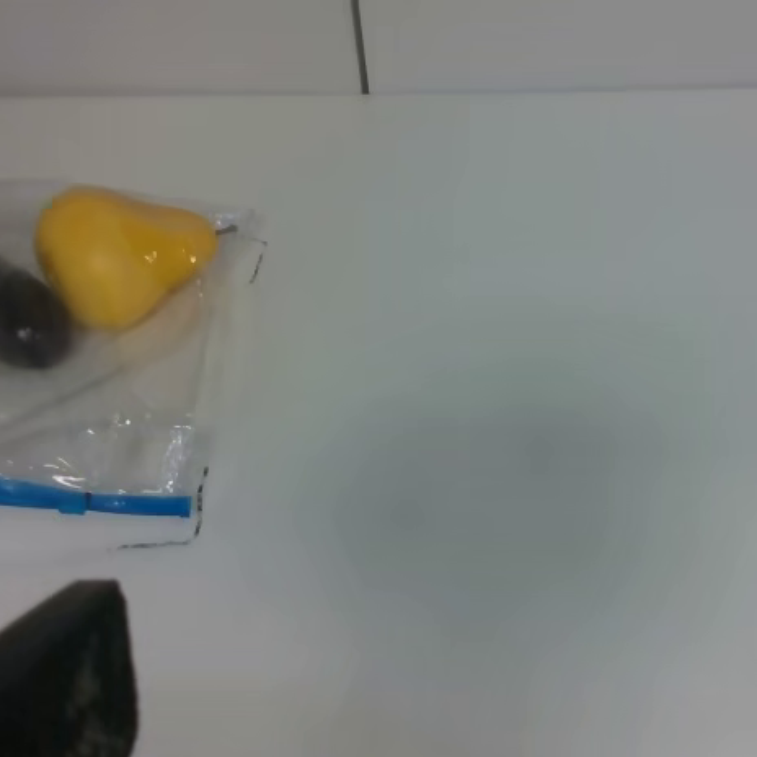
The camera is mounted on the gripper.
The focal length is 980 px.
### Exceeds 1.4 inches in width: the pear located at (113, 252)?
Yes

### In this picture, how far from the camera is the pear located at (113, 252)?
0.464 metres

